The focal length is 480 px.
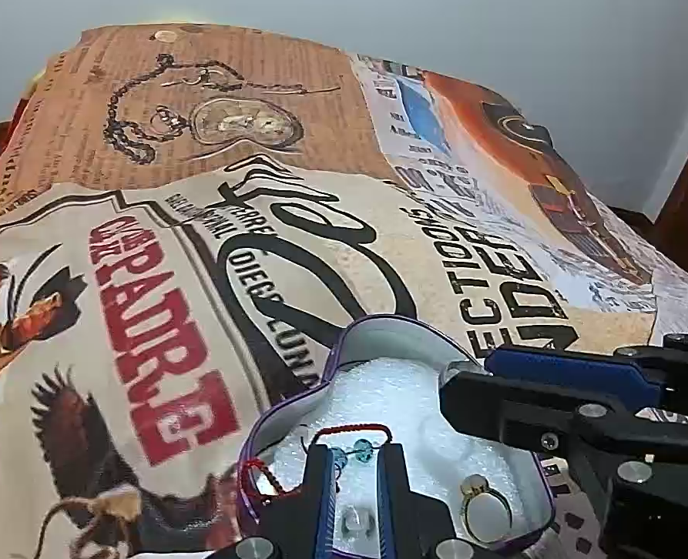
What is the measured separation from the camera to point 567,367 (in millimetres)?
132

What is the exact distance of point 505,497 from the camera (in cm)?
14.2

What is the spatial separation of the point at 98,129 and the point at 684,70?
215.9cm

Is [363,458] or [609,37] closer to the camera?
[363,458]

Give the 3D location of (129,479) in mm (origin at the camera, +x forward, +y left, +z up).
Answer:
(143, 76, -68)

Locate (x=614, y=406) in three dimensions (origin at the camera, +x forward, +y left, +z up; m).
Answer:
(0.097, -0.065, -0.029)

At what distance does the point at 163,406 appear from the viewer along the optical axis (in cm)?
16.0

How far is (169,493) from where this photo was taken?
0.470ft

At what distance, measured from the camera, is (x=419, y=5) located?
1.246 meters

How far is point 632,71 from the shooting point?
4.895 ft

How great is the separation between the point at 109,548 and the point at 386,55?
145.6 cm

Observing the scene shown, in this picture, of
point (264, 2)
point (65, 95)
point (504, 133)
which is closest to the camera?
point (65, 95)

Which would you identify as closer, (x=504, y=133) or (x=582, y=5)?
(x=504, y=133)

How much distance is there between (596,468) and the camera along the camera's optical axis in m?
0.081

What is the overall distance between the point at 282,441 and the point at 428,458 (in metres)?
0.050

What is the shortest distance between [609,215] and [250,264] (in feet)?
1.874

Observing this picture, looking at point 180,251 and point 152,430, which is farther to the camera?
point 180,251

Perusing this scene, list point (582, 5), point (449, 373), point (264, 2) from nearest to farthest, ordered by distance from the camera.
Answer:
point (449, 373) → point (264, 2) → point (582, 5)

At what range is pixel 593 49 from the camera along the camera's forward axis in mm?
1414

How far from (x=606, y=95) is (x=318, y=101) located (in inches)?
59.67

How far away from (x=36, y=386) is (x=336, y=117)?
47.9cm

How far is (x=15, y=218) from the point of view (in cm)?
32.8

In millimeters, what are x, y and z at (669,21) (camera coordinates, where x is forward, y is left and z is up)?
(1352, -1261, 1090)
